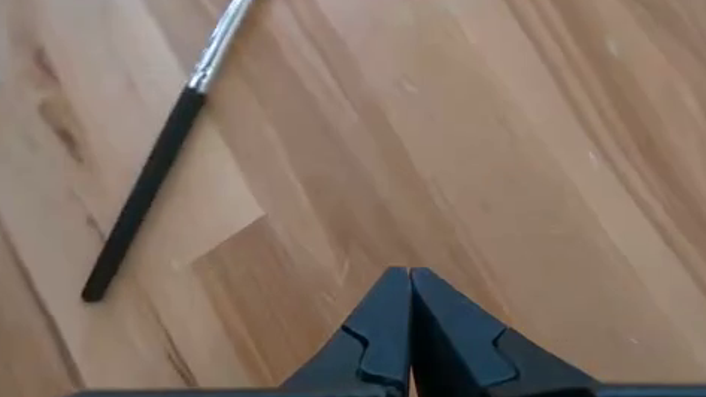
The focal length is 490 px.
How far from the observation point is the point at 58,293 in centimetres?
17.5

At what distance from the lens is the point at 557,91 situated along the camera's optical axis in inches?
5.76

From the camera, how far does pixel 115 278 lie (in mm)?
171

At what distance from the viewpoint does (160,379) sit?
0.163 meters

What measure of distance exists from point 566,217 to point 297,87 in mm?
95

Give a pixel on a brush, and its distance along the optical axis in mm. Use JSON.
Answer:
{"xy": [173, 129], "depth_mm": 168}

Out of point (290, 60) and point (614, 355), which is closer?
point (614, 355)

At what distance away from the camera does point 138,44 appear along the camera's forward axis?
0.588ft

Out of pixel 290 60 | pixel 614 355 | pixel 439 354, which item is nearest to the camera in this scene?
pixel 439 354

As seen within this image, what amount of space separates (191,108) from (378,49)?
6.6 centimetres

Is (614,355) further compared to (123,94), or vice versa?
(123,94)

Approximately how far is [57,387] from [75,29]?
13.1cm

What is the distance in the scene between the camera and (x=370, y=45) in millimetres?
161

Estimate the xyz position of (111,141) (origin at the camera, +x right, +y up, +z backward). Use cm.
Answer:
(-8.7, 2.1, -17.7)

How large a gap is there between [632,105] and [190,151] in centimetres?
14.3

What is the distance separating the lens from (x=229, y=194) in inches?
6.50

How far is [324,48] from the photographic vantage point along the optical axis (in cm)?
16.4

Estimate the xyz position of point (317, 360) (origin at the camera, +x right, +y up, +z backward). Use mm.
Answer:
(-5, -22, -65)
